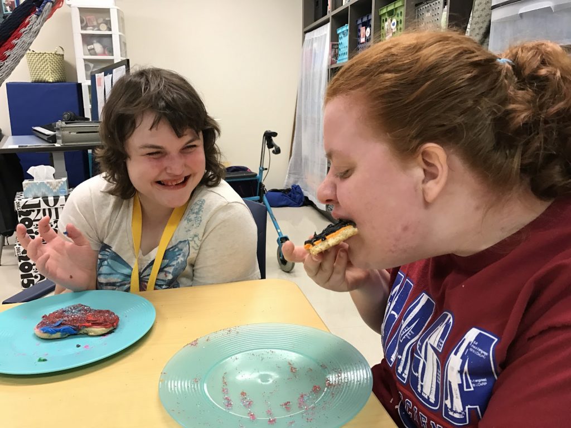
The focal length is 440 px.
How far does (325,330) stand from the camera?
3.23 feet

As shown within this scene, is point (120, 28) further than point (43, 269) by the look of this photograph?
Yes

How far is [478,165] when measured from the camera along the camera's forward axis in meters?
0.67

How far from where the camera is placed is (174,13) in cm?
457

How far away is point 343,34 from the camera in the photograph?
13.1 feet

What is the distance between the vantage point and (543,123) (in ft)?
2.18

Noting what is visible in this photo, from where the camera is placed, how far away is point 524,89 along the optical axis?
0.68 metres

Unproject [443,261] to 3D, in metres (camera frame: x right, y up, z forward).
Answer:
(0.31, -0.09, 0.85)

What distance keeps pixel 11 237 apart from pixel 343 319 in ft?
9.75

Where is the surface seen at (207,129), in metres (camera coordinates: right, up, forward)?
(-0.25, 0.27, 1.43)

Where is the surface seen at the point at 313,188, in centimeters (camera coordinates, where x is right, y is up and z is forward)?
(29, 27, 464)

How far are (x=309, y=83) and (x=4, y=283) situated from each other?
3266mm

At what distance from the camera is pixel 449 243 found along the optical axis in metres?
0.73

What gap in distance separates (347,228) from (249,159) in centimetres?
441

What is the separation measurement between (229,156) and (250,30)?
1386 millimetres

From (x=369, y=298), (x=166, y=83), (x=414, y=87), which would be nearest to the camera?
(x=414, y=87)

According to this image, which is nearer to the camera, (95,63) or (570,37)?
(570,37)

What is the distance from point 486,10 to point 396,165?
168 centimetres

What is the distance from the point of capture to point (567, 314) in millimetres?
575

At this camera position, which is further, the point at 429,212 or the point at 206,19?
the point at 206,19

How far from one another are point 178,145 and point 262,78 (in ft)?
12.9

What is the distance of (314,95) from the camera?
176 inches

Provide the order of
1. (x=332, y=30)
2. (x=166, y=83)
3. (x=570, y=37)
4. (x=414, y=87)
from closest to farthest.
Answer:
1. (x=414, y=87)
2. (x=166, y=83)
3. (x=570, y=37)
4. (x=332, y=30)
